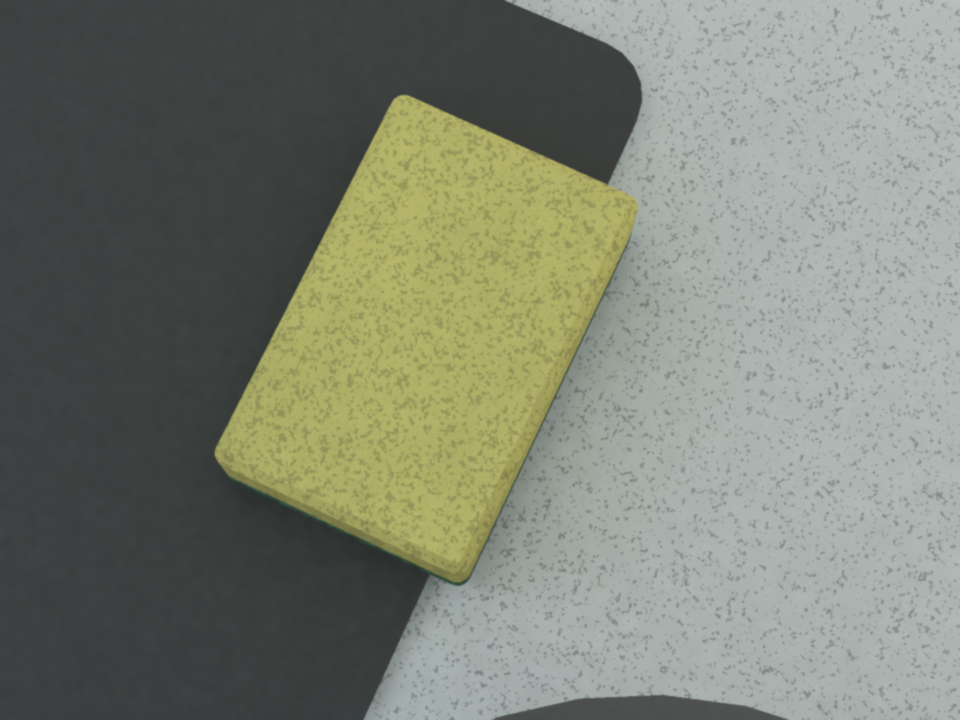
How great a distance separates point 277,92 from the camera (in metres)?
0.440

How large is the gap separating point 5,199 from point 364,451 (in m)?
0.103

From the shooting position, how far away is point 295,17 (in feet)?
1.457

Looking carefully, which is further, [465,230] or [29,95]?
[29,95]

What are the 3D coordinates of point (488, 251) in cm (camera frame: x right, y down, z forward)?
(0.2, -2.2, 40.7)

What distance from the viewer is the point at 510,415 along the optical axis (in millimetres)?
399

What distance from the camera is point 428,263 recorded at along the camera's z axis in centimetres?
40.6

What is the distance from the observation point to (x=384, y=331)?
0.403 metres

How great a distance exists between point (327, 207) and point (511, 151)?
4.7cm

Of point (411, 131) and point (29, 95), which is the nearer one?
point (411, 131)

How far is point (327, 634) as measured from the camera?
16.29 inches

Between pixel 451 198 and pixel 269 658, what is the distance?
10.2 centimetres

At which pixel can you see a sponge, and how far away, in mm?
(428, 339), 403 mm

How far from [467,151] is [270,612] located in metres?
0.104

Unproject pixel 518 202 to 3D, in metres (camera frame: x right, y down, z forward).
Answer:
(0.008, -0.032, 0.409)

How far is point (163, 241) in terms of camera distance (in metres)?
0.433

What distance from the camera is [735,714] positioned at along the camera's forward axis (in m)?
0.181
